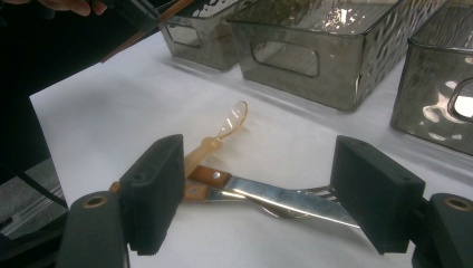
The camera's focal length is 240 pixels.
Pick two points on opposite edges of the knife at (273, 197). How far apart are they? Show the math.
True size ≈ 1.3 cm
Opposite edges: (272, 204), (276, 187)
Size in the image = sqrt((276 - 272)^2 + (204 - 187)^2) = 17 px
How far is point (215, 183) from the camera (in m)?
0.193
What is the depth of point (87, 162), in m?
0.272
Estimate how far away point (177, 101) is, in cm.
31.8
